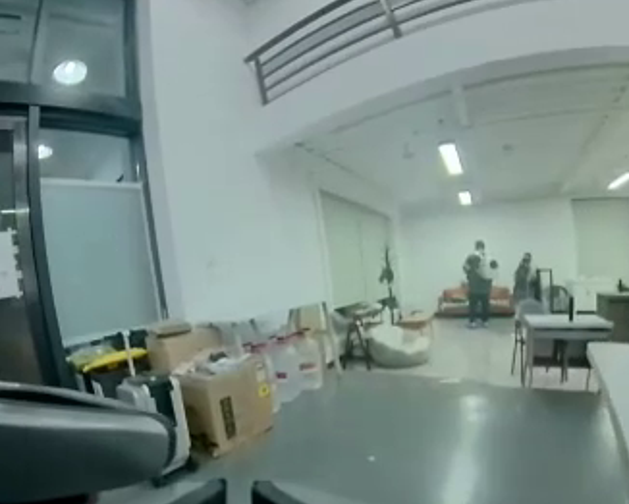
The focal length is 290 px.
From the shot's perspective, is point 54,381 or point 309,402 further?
point 309,402

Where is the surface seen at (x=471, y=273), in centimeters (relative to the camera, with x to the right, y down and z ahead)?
(367.1, 34.4, 673.1)

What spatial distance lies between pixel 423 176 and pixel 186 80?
4221 millimetres

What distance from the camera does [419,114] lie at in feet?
11.117

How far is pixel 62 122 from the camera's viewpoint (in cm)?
183.4

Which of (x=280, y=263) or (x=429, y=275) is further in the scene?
(x=429, y=275)

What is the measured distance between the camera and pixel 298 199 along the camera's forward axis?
3857 millimetres

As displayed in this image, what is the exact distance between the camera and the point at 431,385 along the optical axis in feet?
7.591

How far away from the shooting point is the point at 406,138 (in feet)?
12.996

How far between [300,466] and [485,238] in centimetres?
687.5

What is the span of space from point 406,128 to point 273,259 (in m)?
2.318

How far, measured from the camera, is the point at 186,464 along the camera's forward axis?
1.154 m

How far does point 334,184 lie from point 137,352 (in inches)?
155.48

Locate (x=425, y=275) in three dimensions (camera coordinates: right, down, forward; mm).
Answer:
(2717, 484, 7217)

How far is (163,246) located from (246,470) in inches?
73.41

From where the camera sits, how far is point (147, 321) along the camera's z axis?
6.950 feet

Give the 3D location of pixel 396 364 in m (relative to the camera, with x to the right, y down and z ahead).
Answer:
(1.119, 1.401, 3.633)

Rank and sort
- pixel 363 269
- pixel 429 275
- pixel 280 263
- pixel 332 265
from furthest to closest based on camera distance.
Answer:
pixel 429 275
pixel 363 269
pixel 332 265
pixel 280 263

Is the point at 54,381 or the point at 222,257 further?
the point at 222,257

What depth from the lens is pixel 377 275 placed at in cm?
616.9

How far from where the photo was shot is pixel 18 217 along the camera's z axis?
1406mm

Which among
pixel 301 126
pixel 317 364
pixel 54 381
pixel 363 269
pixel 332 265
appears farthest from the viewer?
pixel 363 269

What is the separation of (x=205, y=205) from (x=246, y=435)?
6.437 feet
